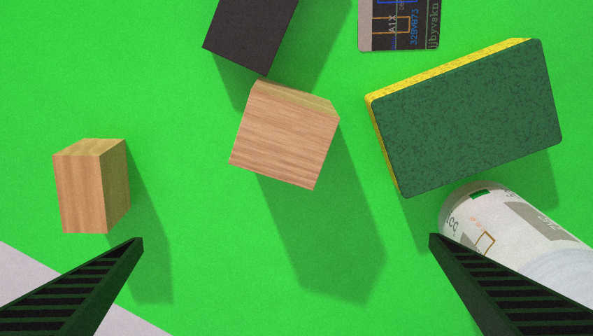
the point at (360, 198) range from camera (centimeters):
32.9
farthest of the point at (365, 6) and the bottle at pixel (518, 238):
point at (365, 6)
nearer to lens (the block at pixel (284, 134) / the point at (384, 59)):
block at pixel (284, 134)
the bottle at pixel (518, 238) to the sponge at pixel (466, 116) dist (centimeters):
8.0
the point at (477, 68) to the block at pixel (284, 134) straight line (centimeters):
12.5
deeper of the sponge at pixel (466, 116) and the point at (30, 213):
point at (30, 213)
